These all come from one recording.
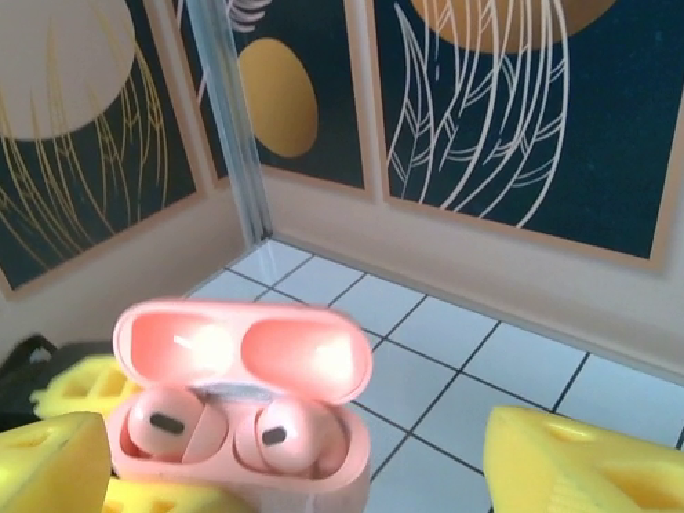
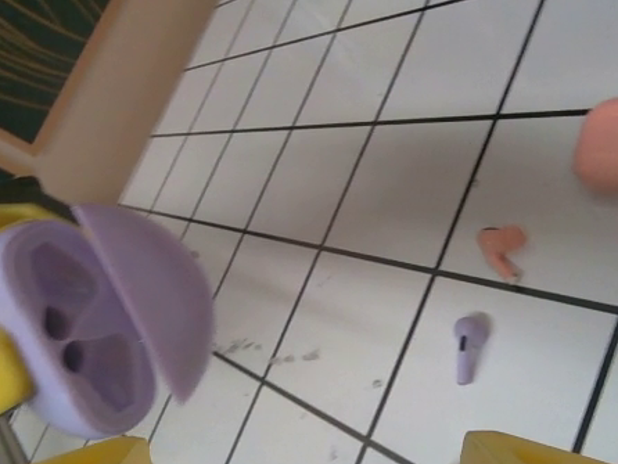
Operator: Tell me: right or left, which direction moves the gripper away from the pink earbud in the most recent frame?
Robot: left
